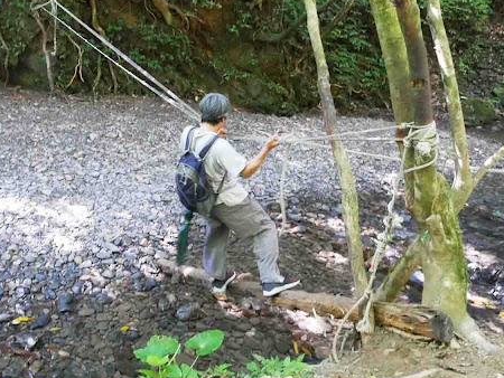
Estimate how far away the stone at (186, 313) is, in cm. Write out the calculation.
Edge pixels: (175, 315), (200, 307)
True size ≈ 17.0 cm
Size in pixels = sqrt((200 - 175)^2 + (315 - 307)^2) = 26 px
Focal length ≈ 510 px
Depth = focal length * true size / size in pixels = 510 * 17.0 / 26 = 333.5 cm
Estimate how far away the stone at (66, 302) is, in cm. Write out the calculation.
Edge pixels: (65, 292), (65, 313)
True size ≈ 13.3 cm
Size in pixels = 313 - 292 = 21 px
Depth = focal length * true size / size in pixels = 510 * 13.3 / 21 = 323.0 cm
